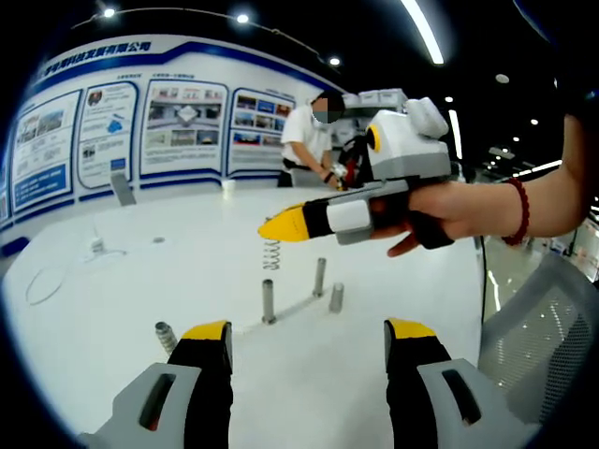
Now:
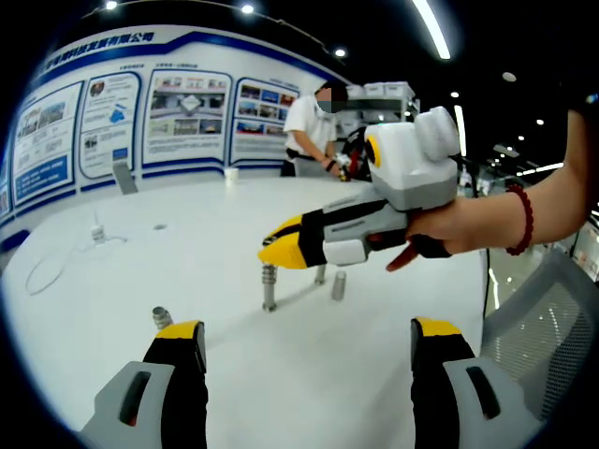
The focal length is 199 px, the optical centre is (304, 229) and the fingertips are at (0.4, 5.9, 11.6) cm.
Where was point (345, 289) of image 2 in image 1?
[343, 301]
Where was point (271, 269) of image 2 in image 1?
[270, 284]
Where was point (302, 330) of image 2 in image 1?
[301, 342]
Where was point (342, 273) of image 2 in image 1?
[339, 285]
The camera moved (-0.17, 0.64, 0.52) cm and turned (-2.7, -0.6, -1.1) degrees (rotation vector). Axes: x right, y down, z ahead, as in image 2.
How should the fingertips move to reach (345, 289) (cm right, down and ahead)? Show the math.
In image 1: (343, 301)
Lens distortion: small
Without the rotation = (343, 301) rotated by (2.7, 0.6, 1.1) degrees = (343, 291)
Shift in x = 343 - 345 = -2 px, too small to triangulate
Depth ~ 26.6 cm
Right of the camera ~ 5.7 cm
Down from the camera ~ 8.4 cm
Offset = (right, down, depth) - fingertips = (5.7, 8.4, 26.6) - (0.4, 5.9, 11.6) = (5.3, 2.5, 15.0) cm
Between the fingers? no
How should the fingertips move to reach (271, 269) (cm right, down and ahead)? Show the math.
In image 1: (270, 284)
Lens distortion: small
Without the rotation = (270, 284) rotated by (2.7, 0.6, 1.1) degrees = (272, 273)
Shift in y = 273 - 269 = 4 px, too small to triangulate
Depth ~ 19.8 cm
Right of the camera = (x - centre x) * depth / focal length = (271 - 304) * 19.8 / 199 = -3.3 cm
Down from the camera = (y - centre y) * depth / focal length = (269 - 229) * 19.8 / 199 = 4.0 cm
Offset = (right, down, depth) - fingertips = (-3.3, 4.0, 19.8) - (0.4, 5.9, 11.6) = (-3.7, -1.9, 8.2) cm
Between the fingers? no
